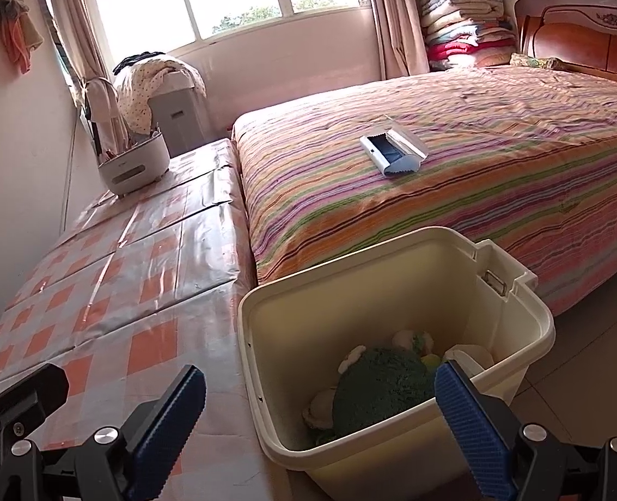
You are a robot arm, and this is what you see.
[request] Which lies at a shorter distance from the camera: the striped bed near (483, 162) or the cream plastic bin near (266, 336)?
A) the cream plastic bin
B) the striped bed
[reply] A
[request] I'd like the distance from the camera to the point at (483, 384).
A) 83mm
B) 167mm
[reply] B
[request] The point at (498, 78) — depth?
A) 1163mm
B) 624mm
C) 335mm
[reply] A
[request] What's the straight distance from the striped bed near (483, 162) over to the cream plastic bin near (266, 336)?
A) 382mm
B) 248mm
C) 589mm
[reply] A
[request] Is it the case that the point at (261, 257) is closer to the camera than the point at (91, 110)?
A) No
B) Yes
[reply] B
